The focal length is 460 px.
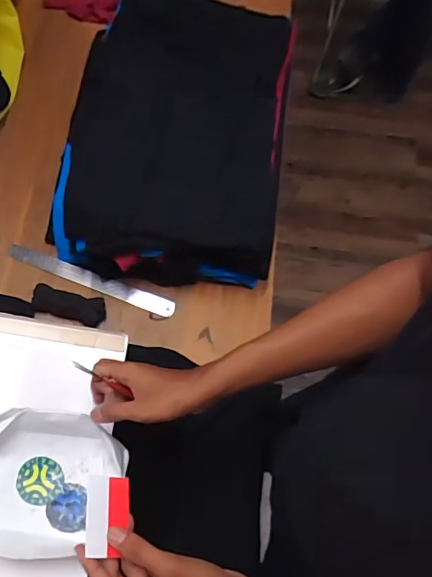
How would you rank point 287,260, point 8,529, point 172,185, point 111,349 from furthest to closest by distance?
point 287,260 > point 172,185 > point 111,349 > point 8,529

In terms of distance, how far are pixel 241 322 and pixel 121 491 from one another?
1.556 ft

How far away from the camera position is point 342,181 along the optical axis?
2.038 m

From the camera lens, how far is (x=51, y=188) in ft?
3.010

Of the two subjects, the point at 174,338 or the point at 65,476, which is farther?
the point at 174,338

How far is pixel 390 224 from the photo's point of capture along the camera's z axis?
6.502 ft

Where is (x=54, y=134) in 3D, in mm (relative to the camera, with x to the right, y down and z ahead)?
(-342, -311, 963)

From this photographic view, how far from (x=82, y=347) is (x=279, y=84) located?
626 mm

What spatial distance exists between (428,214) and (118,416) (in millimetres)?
1810

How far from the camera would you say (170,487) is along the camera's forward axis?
0.688 m

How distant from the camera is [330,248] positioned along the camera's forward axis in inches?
74.51

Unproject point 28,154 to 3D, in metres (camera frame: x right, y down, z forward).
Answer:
(-0.387, -0.266, 0.926)

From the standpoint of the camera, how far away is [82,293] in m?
0.786

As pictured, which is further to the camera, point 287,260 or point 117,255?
point 287,260

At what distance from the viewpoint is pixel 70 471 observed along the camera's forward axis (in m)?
0.505

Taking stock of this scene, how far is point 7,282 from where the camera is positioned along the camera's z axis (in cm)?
77.9

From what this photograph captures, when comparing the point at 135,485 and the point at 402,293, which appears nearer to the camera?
the point at 402,293

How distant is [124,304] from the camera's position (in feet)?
2.639

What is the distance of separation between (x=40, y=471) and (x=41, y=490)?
0.075 feet

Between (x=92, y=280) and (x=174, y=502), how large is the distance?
0.409 m

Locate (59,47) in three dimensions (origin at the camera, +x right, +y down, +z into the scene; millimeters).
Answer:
(-358, -522, 1066)

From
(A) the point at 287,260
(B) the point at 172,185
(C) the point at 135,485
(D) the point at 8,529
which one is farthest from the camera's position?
(A) the point at 287,260

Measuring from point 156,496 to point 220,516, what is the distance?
0.349ft
